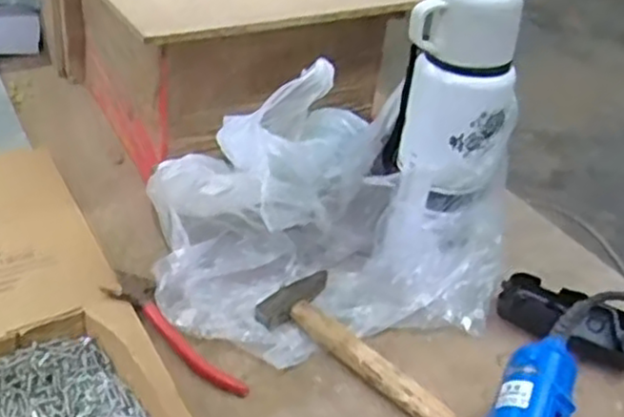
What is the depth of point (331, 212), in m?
0.52
